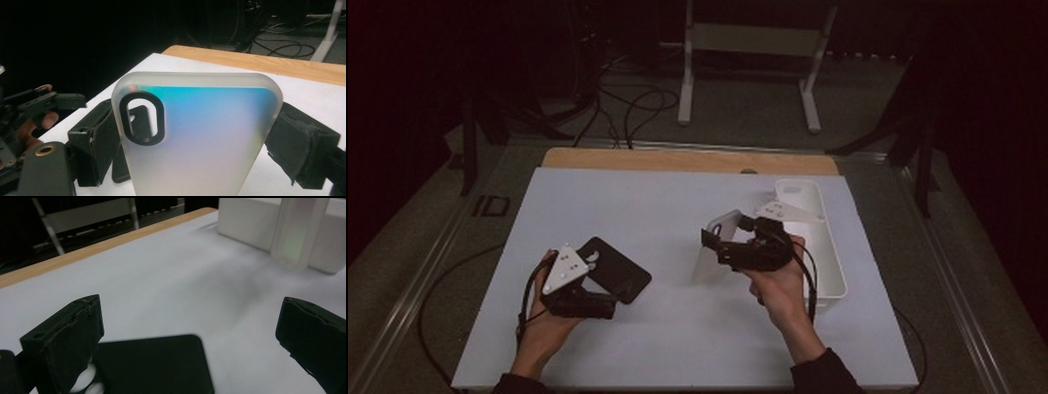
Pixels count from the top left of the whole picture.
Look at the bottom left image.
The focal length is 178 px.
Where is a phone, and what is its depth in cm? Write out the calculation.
Pixel: (155, 365)
Edge pixels: (94, 364), (206, 364)
Size in pixels = 206 - 94 = 112 px
Real size ≈ 11.9 cm
Distance from the camera = focal length × real size / size in pixels = 178 × 11.9 / 112 = 18.9 cm
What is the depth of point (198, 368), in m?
0.18
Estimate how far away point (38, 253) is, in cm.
165.6
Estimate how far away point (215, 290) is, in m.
0.29
